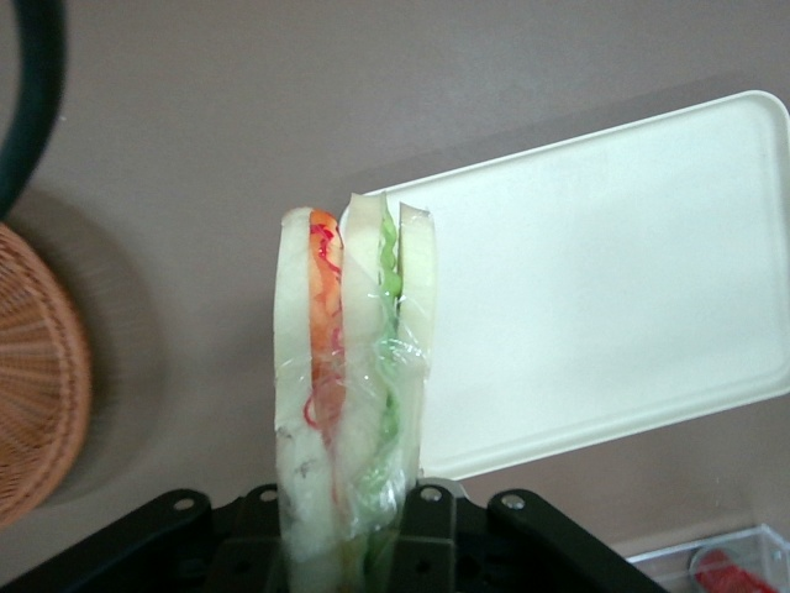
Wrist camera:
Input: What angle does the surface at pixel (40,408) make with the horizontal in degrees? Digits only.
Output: 5
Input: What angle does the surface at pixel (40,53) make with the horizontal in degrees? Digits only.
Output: 0
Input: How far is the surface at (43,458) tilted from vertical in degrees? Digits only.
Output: 40
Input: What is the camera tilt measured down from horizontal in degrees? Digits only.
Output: 81
